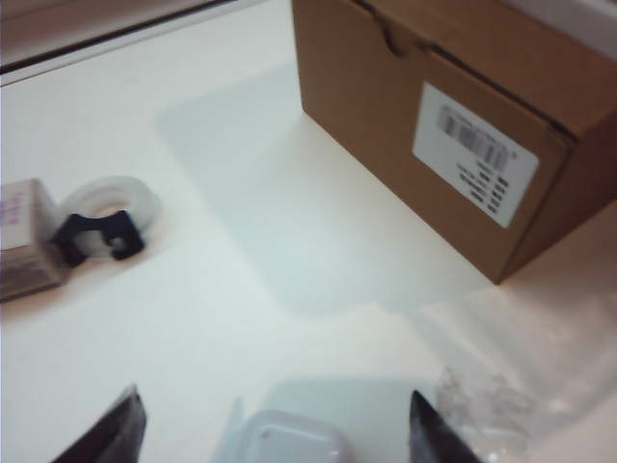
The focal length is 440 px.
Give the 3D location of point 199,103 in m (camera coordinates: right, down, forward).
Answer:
(-0.082, -0.090, 0.307)

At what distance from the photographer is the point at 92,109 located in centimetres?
30.5

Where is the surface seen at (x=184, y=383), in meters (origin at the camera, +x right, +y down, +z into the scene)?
(-0.056, 0.064, 0.187)

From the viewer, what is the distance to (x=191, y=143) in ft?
0.924

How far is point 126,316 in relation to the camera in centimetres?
20.7

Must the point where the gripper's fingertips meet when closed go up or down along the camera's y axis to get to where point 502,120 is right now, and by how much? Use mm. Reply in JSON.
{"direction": "up", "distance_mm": 80}

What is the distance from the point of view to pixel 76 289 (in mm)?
216

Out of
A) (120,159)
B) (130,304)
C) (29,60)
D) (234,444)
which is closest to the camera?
(234,444)

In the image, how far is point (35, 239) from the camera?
0.651 feet

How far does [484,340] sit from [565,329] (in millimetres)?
38

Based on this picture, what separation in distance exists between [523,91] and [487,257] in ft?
0.261

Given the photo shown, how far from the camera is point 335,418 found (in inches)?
6.99

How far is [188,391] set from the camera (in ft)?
0.607

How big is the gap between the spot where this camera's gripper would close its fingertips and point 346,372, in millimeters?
100

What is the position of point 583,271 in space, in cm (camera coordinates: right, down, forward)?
(13.3, 1.9, 21.9)

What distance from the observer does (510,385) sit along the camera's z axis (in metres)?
0.186

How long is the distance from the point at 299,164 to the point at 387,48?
91 millimetres

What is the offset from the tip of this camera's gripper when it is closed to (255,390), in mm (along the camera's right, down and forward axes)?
(-16, 28, 90)

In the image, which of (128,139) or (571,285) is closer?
(571,285)

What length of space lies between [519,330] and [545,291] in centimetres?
2.7

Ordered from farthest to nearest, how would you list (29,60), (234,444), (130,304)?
1. (29,60)
2. (130,304)
3. (234,444)

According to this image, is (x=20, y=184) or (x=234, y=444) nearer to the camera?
(x=234, y=444)

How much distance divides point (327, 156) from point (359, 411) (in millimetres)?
152

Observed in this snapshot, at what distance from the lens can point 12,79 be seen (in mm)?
330

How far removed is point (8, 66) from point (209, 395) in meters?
0.321

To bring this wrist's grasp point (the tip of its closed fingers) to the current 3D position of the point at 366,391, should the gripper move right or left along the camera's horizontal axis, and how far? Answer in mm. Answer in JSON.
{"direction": "right", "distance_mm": 30}

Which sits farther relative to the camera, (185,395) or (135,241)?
(135,241)
